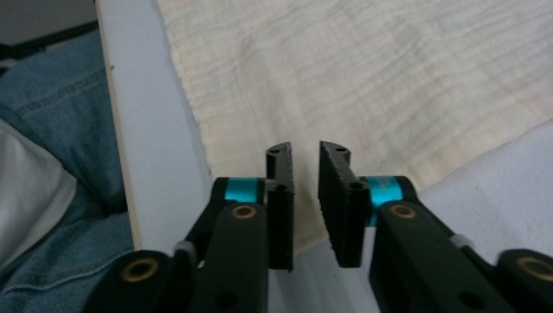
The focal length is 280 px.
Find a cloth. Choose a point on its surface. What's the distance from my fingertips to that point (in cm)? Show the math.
Where the fingertips would meet: at (298, 172), depth ≈ 11.2 cm
Cloth: at (410, 81), depth ≈ 14.2 cm
Forward = object depth - fingertip depth = 14.2 - 11.2 = 3.0 cm
Right of the fingertips ≈ 5.9 cm
Down from the fingertips ≈ -4.4 cm
Distance = √(forward² + right² + down²) = √(3.0² + 5.9² + (-4.4)²) = 7.9 cm
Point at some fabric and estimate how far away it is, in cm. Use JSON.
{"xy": [37, 185], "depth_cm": 23.5}
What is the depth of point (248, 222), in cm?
6.5
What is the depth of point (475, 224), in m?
0.106
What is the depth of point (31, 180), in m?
0.233
